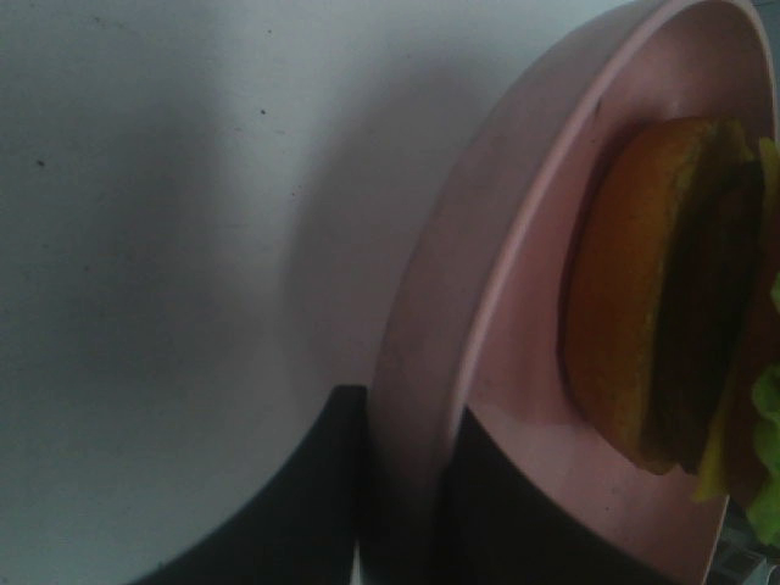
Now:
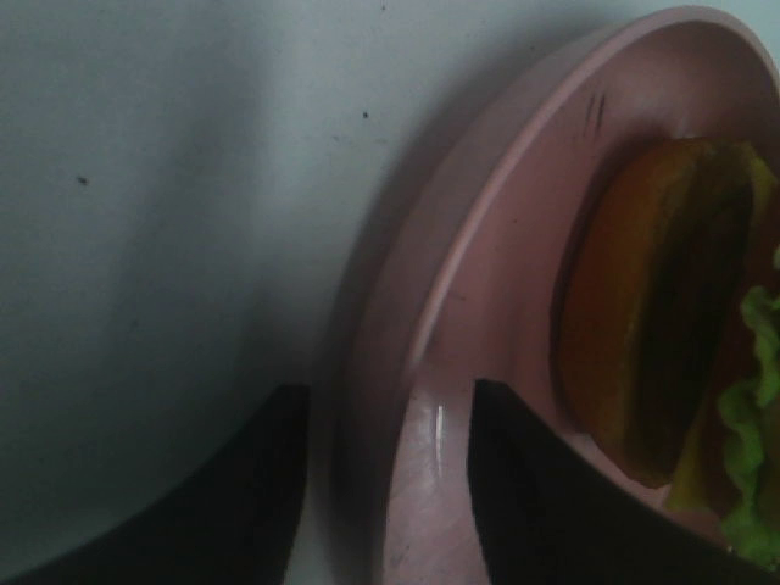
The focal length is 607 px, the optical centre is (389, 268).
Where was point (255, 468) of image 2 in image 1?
on the gripper
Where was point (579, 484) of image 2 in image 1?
on the gripper
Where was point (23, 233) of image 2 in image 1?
out of view
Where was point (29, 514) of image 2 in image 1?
out of view
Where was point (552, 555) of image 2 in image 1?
on the gripper
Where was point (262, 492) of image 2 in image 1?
on the gripper
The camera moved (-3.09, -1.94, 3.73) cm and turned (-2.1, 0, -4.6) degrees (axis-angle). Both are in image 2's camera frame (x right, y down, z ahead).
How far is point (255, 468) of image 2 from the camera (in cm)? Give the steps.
Same point in image 1: it moves with the camera, so can't triangulate
Estimated depth ≈ 8.4 cm
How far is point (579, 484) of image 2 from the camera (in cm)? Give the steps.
Same point in image 1: it moves with the camera, so can't triangulate
Estimated depth ≈ 8.1 cm
